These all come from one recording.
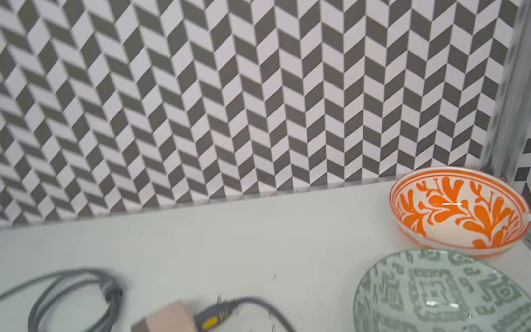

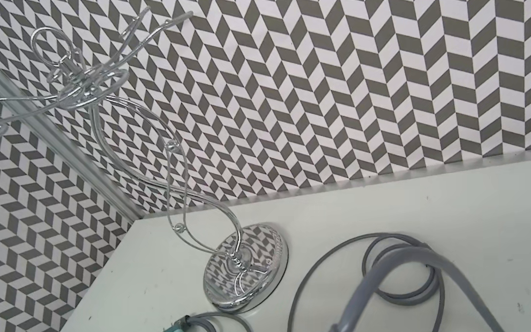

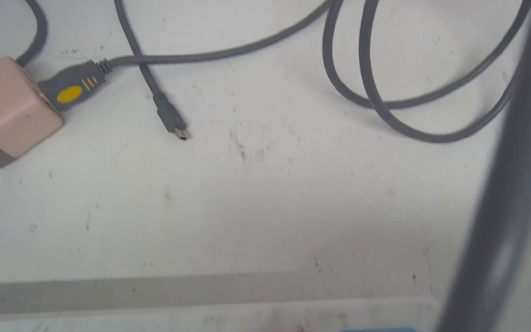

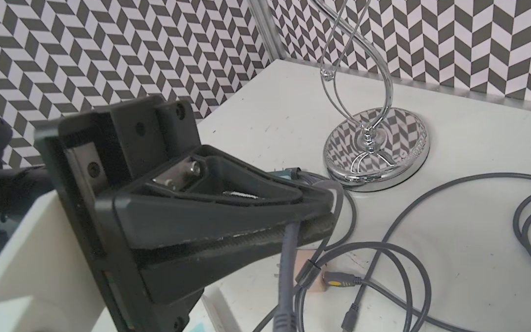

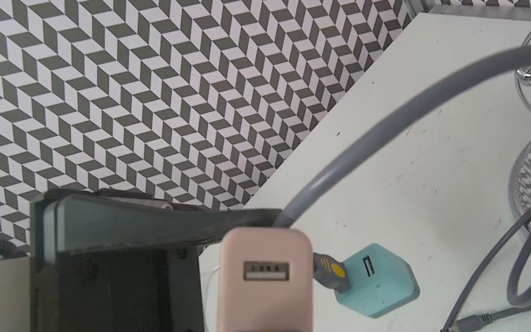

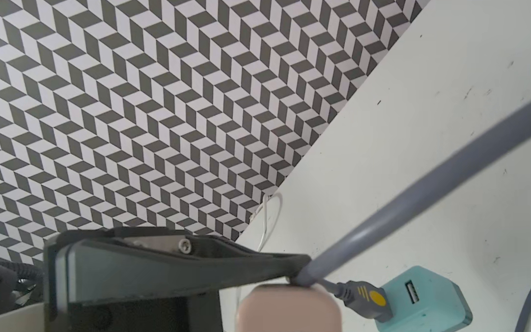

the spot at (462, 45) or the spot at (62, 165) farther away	The spot at (62, 165)
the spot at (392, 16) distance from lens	0.564 meters
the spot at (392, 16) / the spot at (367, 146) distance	0.247 meters
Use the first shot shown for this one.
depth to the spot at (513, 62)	0.369 meters
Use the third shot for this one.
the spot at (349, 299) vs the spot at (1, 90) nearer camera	The spot at (349, 299)
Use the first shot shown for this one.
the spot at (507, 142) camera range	0.387 meters
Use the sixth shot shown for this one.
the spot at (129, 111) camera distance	0.558 meters
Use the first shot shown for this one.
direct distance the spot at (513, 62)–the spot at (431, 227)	0.189 meters
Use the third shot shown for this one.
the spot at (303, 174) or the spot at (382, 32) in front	The spot at (303, 174)
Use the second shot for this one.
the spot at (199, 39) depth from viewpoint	0.461 meters
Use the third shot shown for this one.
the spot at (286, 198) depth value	0.187 meters
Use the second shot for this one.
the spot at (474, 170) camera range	0.450 meters
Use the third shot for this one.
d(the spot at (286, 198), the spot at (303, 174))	0.017 meters
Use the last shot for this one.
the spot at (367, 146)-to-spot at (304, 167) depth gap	0.091 meters
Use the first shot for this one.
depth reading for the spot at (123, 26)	0.360 meters
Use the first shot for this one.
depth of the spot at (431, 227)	0.357 meters
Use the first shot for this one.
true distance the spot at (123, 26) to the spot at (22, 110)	0.164 meters
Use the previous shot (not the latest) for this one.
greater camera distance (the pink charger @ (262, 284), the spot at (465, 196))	The spot at (465, 196)
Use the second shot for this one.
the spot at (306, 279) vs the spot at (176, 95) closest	The spot at (306, 279)
